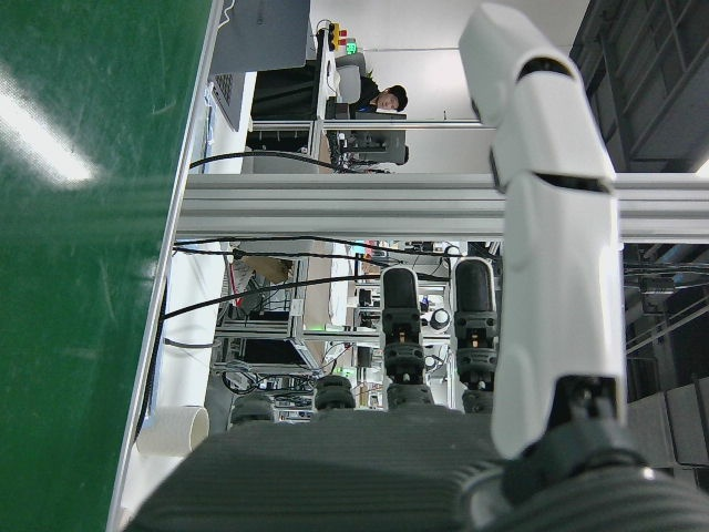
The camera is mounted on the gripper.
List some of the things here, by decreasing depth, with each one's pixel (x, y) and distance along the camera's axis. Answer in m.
- gray laptop: [258, 36], 1.110 m
- white paper roll: [173, 431], 0.859 m

